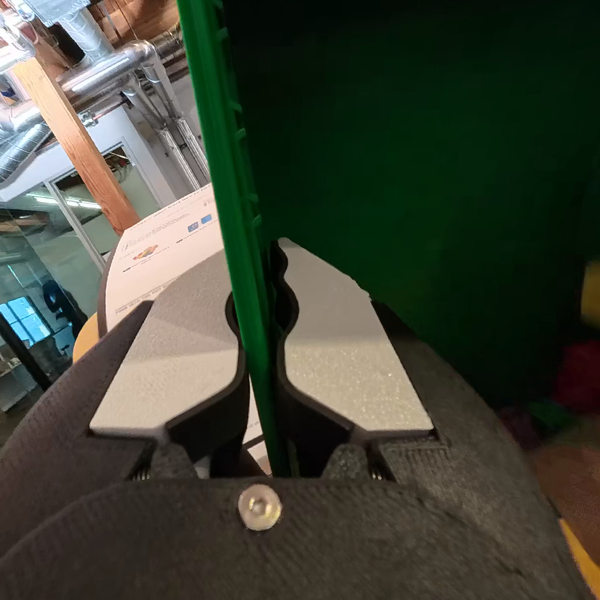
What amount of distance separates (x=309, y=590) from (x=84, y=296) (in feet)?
18.032

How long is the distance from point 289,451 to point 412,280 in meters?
0.117

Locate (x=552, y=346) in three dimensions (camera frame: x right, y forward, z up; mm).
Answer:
(141, 215, -24)

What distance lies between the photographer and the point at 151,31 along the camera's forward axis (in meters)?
3.174

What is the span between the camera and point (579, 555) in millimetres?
132

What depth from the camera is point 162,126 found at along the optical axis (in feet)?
12.256

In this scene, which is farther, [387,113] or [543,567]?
[387,113]

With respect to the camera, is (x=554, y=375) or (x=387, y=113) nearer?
(x=387, y=113)

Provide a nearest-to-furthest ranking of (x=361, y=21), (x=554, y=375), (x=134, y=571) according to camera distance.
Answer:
(x=134, y=571)
(x=361, y=21)
(x=554, y=375)

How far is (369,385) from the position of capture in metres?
0.075

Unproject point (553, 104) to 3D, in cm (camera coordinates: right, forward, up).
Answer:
(12.0, 17.1, 9.6)

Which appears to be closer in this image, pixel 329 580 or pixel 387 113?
pixel 329 580

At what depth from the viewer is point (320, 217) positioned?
168 millimetres

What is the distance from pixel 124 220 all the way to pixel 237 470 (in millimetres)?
2604

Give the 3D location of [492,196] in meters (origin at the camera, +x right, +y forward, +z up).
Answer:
(0.096, 0.181, 0.054)

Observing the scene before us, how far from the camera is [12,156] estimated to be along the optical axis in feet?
9.005

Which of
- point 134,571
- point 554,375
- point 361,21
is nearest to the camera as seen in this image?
point 134,571

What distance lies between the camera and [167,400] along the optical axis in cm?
6.7

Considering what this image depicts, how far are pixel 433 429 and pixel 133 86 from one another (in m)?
3.525

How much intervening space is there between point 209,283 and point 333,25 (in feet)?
0.427

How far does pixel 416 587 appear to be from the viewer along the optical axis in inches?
1.85

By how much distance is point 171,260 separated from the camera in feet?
1.289

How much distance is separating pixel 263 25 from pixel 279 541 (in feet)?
0.571
